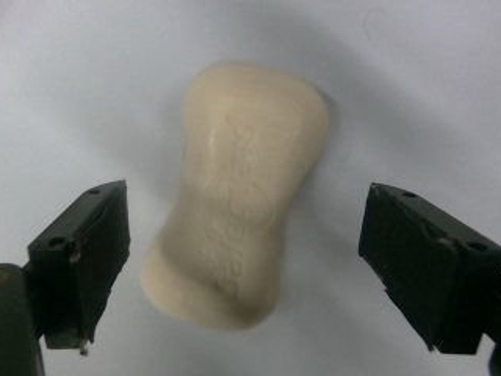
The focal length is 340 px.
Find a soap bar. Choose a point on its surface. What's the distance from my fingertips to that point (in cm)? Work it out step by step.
Where the fingertips would meet: at (237, 207), depth ≈ 11.2 cm
Soap bar: at (255, 116), depth ≈ 10.8 cm
Ahead = object depth − fingertip depth = 10.8 − 11.2 = -0.4 cm
Right of the fingertips ≈ 0.5 cm
Down from the fingertips ≈ -2.9 cm
Straight-line distance = √(ahead² + right² + down²) = √((-0.4)² + 0.5² + (-2.9)²) = 3.0 cm
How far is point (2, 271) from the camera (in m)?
0.07
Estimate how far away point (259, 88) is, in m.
0.11
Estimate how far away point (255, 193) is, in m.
0.11
